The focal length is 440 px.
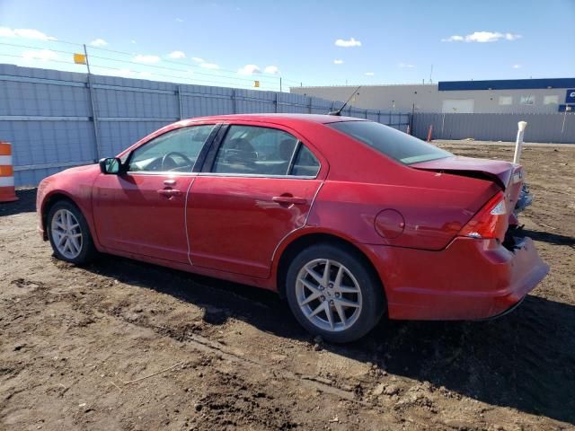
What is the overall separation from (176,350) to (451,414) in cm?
182

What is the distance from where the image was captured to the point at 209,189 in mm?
3574

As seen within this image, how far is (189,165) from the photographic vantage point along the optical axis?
3.86 m

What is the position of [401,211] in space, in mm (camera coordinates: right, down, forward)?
(719, -26, 2777)

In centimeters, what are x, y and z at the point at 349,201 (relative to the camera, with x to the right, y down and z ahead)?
(42, -9, 295)

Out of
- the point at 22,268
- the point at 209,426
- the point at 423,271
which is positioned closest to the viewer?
the point at 209,426

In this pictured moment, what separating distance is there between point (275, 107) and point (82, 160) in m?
9.61

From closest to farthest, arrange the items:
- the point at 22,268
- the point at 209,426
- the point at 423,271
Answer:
1. the point at 209,426
2. the point at 423,271
3. the point at 22,268

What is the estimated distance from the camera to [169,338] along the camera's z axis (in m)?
3.24

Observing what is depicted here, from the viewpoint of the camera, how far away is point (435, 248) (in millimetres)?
2711

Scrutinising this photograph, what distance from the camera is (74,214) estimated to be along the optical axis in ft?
15.0

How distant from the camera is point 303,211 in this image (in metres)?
3.10

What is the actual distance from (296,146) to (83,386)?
215cm

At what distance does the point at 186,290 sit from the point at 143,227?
71cm

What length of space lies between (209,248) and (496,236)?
2154 millimetres

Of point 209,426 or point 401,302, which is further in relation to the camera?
point 401,302

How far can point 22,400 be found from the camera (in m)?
2.55

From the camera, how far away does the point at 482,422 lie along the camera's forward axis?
239 centimetres

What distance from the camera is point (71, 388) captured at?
2664mm

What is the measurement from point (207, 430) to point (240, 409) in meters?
0.23

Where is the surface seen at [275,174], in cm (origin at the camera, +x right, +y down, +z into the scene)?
(-9, -31, 336)

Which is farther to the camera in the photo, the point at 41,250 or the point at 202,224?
the point at 41,250

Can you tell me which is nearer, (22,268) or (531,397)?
(531,397)
